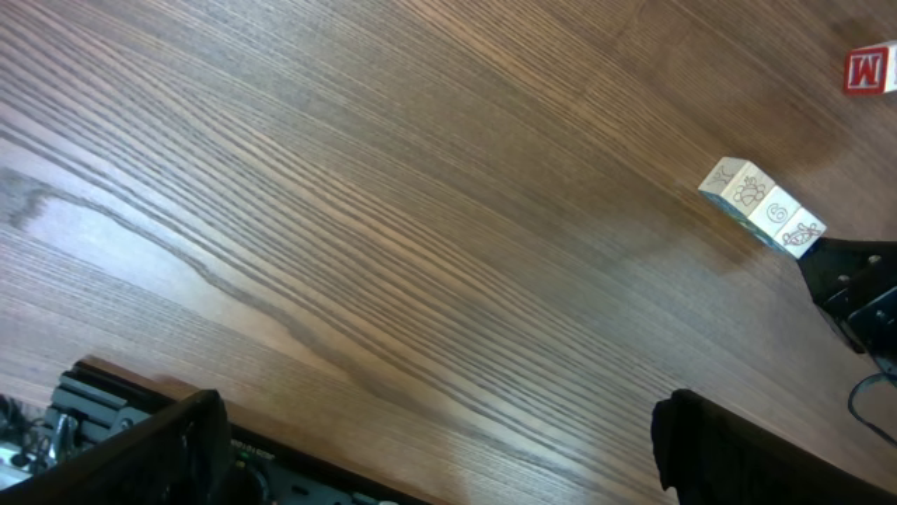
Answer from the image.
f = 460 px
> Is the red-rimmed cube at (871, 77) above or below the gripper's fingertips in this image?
Above.
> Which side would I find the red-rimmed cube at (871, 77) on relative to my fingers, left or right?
Right.
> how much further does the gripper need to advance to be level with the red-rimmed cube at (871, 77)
~0.267 m.
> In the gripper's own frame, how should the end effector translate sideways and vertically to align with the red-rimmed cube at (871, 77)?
0.294 m right / 0.044 m up.
